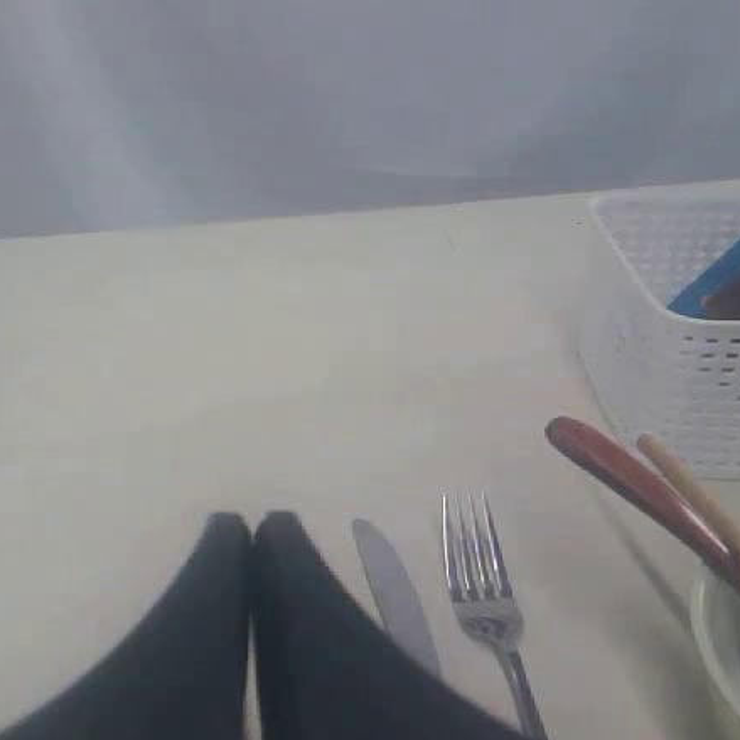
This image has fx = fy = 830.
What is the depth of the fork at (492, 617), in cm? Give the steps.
Real size ≈ 2.5 cm
Edge pixels: (463, 627), (519, 610)
Size in pixels = sqrt((519 - 463)^2 + (627 - 610)^2) = 59 px
Depth = focal length * real size / size in pixels = 830 * 2.5 / 59 = 35.2 cm
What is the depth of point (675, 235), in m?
0.51
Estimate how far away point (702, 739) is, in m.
0.29
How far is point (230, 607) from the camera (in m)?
0.09
